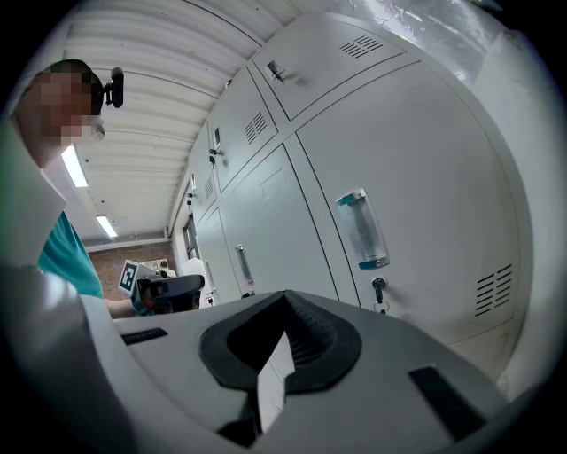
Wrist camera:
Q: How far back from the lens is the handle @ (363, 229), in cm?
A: The handle @ (363, 229) sits about 16.5 centimetres away.
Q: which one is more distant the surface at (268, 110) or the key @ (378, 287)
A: It would be the surface at (268, 110).
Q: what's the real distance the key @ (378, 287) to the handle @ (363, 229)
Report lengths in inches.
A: Roughly 3.2 inches.
